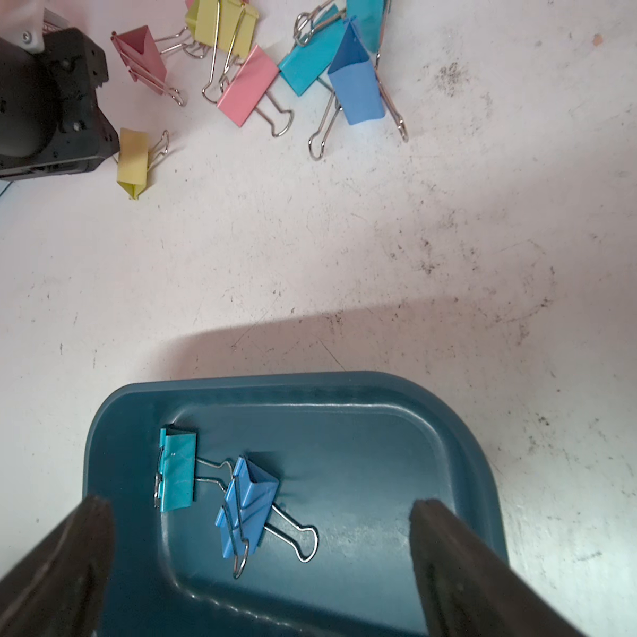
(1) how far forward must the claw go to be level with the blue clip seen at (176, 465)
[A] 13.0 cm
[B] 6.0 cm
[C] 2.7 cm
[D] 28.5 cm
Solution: A
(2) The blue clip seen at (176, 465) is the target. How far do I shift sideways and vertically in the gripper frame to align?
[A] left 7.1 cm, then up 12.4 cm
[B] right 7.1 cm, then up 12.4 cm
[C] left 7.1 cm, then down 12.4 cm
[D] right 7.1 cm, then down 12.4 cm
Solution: C
